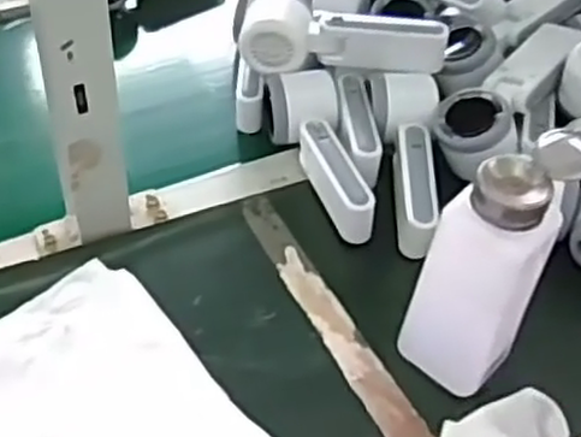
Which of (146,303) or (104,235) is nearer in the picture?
(146,303)

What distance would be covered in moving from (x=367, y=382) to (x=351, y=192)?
14.0 centimetres

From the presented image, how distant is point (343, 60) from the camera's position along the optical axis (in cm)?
71.7

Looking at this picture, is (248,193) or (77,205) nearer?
(77,205)

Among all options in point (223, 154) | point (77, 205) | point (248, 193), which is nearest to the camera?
point (77, 205)

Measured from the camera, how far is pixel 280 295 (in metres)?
0.613

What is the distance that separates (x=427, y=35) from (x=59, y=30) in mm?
325

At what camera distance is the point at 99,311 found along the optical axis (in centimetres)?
52.1

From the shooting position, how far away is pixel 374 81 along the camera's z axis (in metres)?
0.701

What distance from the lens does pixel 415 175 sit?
0.644 metres

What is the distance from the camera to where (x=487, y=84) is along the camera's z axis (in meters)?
0.703

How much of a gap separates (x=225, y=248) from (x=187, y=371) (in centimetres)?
14.0

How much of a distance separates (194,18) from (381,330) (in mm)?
462

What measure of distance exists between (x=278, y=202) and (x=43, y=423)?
0.870ft

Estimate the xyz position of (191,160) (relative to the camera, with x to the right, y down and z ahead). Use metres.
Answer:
(-0.085, -0.050, 0.732)

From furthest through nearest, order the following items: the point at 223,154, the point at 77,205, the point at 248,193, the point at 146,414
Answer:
the point at 223,154, the point at 248,193, the point at 77,205, the point at 146,414

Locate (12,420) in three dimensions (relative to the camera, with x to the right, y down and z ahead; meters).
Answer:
(-0.153, 0.112, 0.469)

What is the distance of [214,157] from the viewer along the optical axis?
73.8cm

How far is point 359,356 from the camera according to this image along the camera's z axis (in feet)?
1.909

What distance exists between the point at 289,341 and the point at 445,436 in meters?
0.117

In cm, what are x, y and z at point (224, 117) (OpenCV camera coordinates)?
(-5.7, -8.7, 73.4)

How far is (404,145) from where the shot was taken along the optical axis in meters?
0.664
